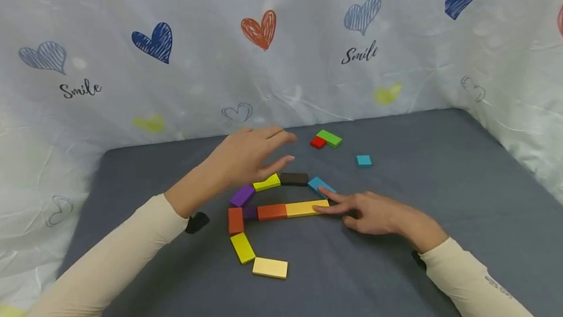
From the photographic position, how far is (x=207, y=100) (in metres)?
0.65

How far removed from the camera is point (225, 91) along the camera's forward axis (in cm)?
63.3

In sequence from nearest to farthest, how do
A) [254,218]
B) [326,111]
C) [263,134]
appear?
[263,134]
[254,218]
[326,111]

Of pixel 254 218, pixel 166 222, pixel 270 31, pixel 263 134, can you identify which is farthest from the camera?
pixel 254 218

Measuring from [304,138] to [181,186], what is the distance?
421 mm

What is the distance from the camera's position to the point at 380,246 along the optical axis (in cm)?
54.5

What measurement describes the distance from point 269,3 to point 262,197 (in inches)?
16.75

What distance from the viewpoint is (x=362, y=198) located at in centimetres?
53.6

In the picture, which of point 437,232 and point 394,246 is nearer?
point 437,232

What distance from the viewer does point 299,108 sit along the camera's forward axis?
72.1cm

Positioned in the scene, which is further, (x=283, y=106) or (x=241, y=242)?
(x=283, y=106)

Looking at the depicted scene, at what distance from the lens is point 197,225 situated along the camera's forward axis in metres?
0.45

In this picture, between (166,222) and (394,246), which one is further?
(394,246)

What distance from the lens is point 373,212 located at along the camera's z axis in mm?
508

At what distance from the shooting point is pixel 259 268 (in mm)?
516

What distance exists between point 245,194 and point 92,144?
16.57 inches

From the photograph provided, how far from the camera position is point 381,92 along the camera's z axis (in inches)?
28.25

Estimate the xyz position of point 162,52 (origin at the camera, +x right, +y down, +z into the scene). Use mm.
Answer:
(-227, -225, 505)

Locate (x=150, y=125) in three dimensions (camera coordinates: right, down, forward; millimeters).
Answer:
(-328, -93, 669)

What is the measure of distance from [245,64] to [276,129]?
0.677 ft

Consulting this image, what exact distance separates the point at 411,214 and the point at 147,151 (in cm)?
70.0

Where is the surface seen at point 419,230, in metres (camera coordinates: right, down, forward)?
(0.209, 0.120, 0.459)

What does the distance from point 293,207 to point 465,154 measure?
0.41m
